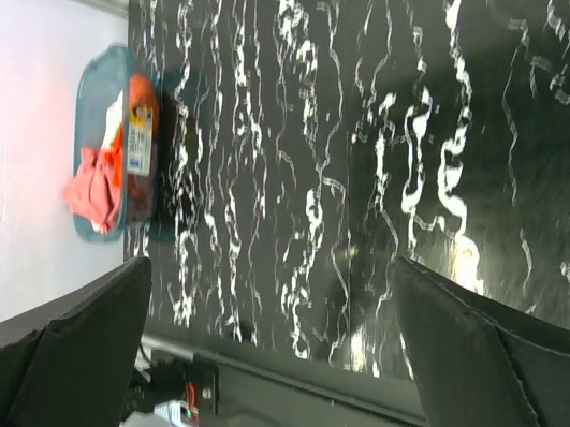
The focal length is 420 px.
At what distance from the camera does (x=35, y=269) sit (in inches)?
32.66

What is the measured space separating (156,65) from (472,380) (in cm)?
84.9

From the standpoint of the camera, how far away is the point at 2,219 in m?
0.793

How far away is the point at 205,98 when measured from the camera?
691 millimetres

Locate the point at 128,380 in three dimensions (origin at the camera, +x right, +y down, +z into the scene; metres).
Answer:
(-0.047, 0.050, 0.124)

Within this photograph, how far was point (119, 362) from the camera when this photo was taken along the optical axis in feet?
0.380

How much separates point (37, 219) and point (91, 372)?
2.839 ft

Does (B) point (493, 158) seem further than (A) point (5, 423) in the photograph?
Yes

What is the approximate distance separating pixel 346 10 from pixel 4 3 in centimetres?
71.8

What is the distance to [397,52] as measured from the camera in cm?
43.9

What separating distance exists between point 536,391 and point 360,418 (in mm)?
435

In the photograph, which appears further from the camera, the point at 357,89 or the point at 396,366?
the point at 357,89

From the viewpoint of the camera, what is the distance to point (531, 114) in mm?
349

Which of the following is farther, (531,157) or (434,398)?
(531,157)

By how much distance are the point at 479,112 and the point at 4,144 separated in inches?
32.86

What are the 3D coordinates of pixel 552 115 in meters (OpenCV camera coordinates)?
(0.215, -0.079, 0.338)

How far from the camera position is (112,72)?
879mm

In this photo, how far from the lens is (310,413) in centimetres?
50.6

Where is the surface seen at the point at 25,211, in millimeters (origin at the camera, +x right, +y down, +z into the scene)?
(-518, -3, 819)

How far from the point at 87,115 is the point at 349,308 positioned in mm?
727

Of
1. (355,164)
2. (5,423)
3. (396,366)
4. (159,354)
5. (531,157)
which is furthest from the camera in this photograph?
(159,354)

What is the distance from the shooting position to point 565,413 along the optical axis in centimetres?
6.2

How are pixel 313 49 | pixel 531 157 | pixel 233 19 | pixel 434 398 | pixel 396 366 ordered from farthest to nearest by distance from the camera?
pixel 233 19 → pixel 313 49 → pixel 396 366 → pixel 531 157 → pixel 434 398
